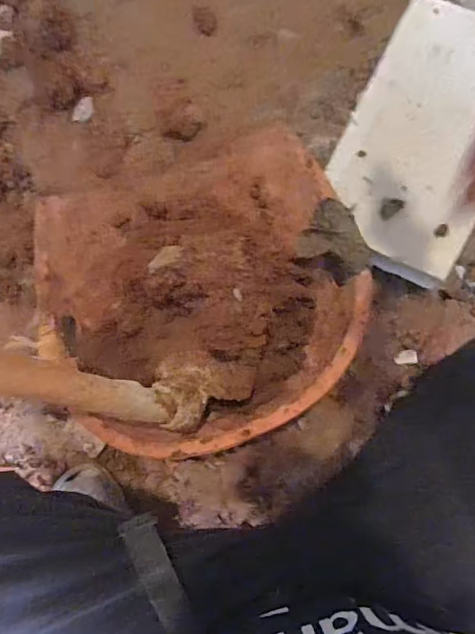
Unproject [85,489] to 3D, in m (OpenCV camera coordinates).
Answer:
(-0.212, 0.241, 0.625)

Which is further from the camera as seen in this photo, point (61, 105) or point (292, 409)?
point (61, 105)

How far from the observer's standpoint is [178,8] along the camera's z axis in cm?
78.0

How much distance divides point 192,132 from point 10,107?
0.280m

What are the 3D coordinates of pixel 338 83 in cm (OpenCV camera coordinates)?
(14.7, -33.9, 78.0)

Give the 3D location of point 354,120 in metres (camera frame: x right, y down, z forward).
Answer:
(0.150, -0.248, 0.674)

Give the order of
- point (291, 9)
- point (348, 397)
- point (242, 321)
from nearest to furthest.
point (242, 321) < point (348, 397) < point (291, 9)

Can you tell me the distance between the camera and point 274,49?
79.2cm

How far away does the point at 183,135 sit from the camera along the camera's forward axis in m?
0.749

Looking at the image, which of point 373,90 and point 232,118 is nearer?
point 373,90

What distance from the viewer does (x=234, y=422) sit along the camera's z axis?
0.616 m

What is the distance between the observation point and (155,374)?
2.017ft

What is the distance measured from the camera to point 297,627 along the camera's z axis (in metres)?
0.294

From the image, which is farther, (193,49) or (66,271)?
(193,49)

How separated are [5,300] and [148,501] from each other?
0.363 metres

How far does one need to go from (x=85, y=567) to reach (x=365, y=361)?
53.7 cm

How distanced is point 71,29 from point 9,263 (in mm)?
355

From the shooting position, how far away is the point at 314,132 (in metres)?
0.780

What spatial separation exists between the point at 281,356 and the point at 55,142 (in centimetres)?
46.1

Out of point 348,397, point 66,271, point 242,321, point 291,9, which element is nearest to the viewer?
point 242,321

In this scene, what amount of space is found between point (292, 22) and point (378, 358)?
52.3 centimetres

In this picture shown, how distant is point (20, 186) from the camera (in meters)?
0.726

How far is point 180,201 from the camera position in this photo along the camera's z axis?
2.359 feet
